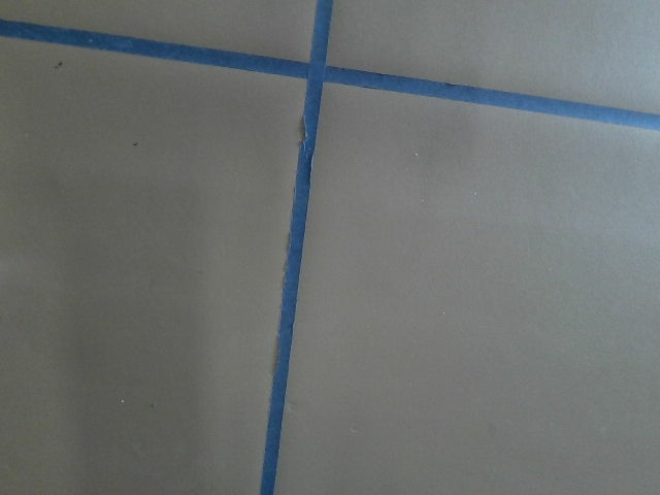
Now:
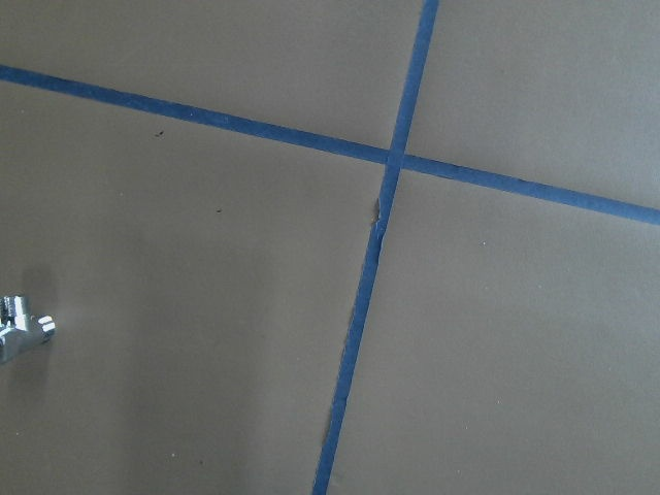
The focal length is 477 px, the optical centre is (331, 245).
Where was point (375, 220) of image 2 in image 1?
[302, 139]
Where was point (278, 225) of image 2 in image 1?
[201, 154]
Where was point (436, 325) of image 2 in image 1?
[375, 242]
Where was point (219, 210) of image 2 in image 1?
[135, 144]
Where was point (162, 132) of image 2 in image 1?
[61, 63]
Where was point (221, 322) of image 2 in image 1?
[153, 261]
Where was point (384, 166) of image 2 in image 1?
[305, 81]
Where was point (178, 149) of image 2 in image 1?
[82, 80]
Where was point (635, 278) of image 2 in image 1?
[569, 176]
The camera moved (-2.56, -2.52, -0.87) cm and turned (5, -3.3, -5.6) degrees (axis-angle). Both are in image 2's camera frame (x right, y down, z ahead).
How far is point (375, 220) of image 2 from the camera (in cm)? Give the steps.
Match in image 1: (302, 139)
Lens distortion: small
Corrected for the turn = (302, 139) rotated by (-5, 3.3, 5.6) degrees = (338, 181)
Disparity in y = 181 - 220 = -39 px
Pixels from centre = 181 - 245 = -64 px
Depth = (focal length · move down - pixels from centre · move ahead) / disparity = (477 · (-2.52) - (-64) · (-0.87)) / (-39) = (-1202.04 - 55.68) / (-39) = -1257.72 / (-39) = 32.2 cm
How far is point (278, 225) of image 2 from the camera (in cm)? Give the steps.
Match in image 1: (201, 154)
Lens distortion: small
Corrected for the turn = (201, 154) rotated by (-5, 3.3, 5.6) degrees = (239, 187)
Disparity in x = 239 - 278 = -39 px
Pixels from centre = 239 - 331 = -92 px
Depth = (focal length · move right - pixels from centre · move ahead) / disparity = (477 · (-2.56) - (-92) · (-0.87)) / (-39) = (-1221.12 - 80.04) / (-39) = -1301.16 / (-39) = 33.4 cm
